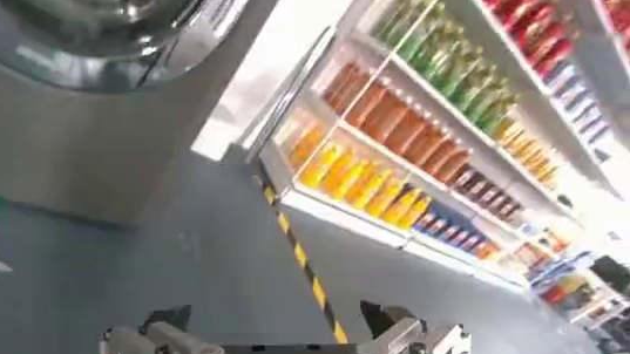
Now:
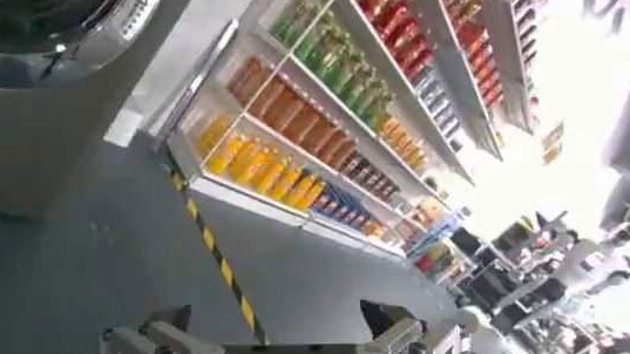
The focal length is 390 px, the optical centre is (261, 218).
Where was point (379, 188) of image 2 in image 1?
[496, 205]
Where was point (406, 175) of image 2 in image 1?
[532, 191]
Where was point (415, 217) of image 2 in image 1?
[543, 240]
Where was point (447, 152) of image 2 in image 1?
[588, 164]
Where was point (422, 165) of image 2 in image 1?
[554, 179]
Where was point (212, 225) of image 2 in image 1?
[305, 242]
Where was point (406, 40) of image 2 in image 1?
[536, 30]
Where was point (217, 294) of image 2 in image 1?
[307, 316]
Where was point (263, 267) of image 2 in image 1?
[358, 289]
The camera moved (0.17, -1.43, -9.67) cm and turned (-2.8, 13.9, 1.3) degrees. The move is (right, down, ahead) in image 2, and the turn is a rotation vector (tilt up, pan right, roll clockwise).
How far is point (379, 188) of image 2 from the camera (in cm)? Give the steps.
Same point in image 1: (496, 205)
Lens distortion: small
Corrected for the turn = (496, 205) rotated by (2.8, -13.9, -1.3) degrees = (381, 184)
Disparity in y = 184 − 188 = -4 px, too small to triangulate
Depth by eye ≈ 267.3 cm
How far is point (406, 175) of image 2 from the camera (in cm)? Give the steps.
Same point in image 1: (532, 191)
Lens distortion: small
Corrected for the turn = (532, 191) rotated by (2.8, -13.9, -1.3) degrees = (410, 172)
Disparity in x = 410 − 406 = 4 px, too small to triangulate
Depth by eye ≈ 289.4 cm
